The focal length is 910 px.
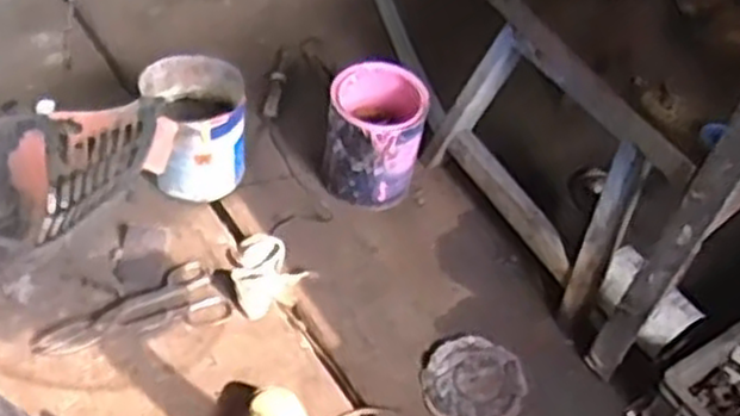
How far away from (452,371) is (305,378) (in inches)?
8.41

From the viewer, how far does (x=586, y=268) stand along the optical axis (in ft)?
4.385

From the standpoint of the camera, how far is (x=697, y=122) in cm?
120.6

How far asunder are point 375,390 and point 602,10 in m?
0.647

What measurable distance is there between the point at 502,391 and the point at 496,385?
0.012 m

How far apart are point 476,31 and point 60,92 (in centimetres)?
83.2

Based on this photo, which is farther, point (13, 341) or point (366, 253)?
point (366, 253)

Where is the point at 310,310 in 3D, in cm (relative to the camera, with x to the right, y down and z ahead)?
(-9.2, 15.7, 139.5)

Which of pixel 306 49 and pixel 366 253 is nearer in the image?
pixel 366 253

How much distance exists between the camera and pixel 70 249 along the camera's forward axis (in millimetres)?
1380

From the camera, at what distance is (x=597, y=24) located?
1.341 metres

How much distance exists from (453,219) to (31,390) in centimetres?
70.4

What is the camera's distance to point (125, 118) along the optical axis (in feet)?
4.349

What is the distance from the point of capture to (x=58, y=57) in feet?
5.525

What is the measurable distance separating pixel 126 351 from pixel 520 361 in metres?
0.580

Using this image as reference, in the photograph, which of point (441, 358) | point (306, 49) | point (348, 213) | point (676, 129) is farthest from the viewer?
point (306, 49)

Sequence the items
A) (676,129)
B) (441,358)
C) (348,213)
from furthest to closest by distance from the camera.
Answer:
(348,213) > (441,358) > (676,129)

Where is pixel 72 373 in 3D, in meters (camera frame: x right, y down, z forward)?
(-0.427, 0.238, 1.288)

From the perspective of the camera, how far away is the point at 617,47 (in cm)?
133.6

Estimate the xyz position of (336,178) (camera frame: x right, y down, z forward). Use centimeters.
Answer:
(-5.6, -5.0, 152.2)

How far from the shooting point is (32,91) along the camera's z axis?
1652mm

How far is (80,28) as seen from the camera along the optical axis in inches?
67.52

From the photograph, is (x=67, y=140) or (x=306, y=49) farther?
(x=306, y=49)
